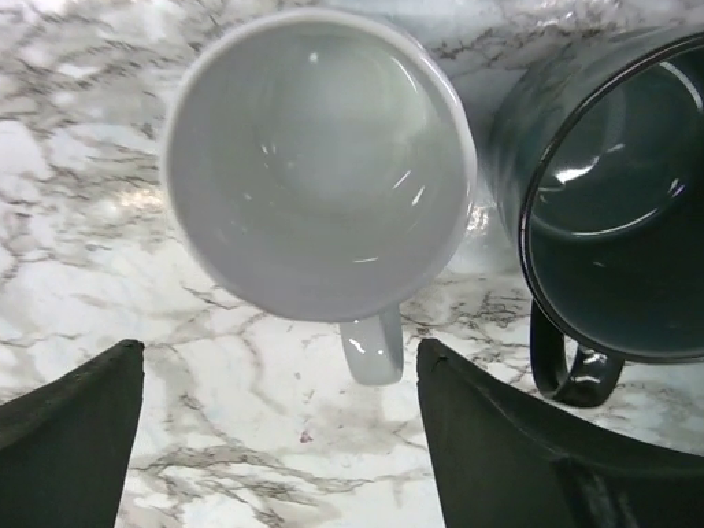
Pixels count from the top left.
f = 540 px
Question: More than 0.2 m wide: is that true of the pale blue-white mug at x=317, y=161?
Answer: nope

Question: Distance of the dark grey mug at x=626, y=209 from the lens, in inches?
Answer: 8.4 in or so.

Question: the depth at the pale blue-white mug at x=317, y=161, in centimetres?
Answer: It's 23.4 cm away.

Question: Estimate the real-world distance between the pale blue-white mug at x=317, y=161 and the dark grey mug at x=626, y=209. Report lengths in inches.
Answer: Looks like 5.0 in.

